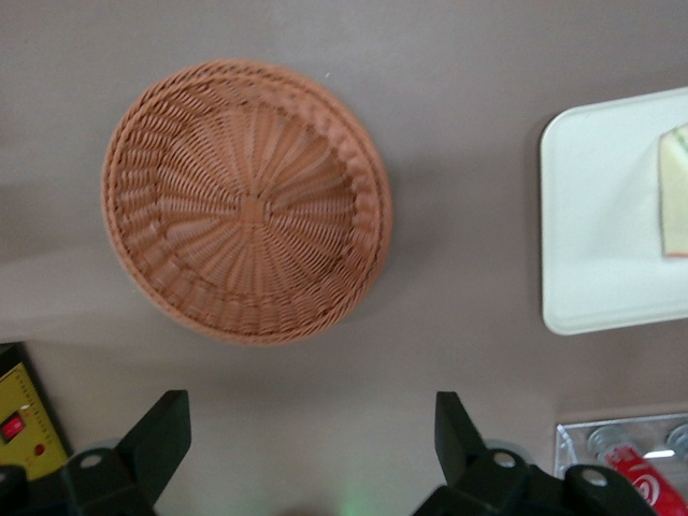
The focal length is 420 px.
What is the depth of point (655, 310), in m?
0.508
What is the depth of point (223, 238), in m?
0.472
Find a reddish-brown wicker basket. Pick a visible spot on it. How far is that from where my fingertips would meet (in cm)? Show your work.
Where the fingertips would meet: pixel (316, 397), depth ≈ 16.3 cm
Reddish-brown wicker basket: pixel (245, 198), depth ≈ 45.3 cm
Forward = object depth - fingertip depth = 45.3 - 16.3 = 29.0 cm
Right of the fingertips ≈ -9.8 cm
Down from the fingertips ≈ -12.4 cm
Distance = sqrt(forward^2 + right^2 + down^2) = sqrt(29.0^2 + (-9.8)^2 + (-12.4)^2) = 33.0 cm
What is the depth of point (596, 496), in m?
0.089
